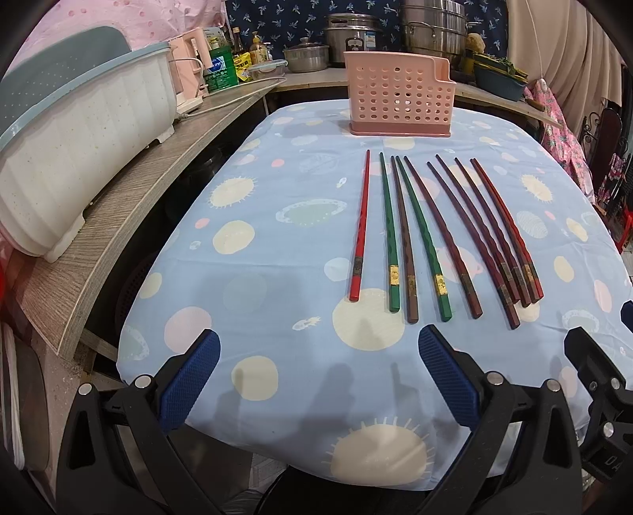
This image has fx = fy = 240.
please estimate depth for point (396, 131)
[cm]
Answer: Roughly 35.6 cm.
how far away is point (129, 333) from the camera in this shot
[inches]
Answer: I'd say 7.2 in.
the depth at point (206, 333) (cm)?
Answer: Somewhere near 10.1 cm.
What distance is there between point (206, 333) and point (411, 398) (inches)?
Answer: About 5.1 in apart.
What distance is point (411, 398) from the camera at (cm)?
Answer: It's roughly 13.1 cm from the lens.
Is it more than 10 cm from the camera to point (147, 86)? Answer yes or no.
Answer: Yes
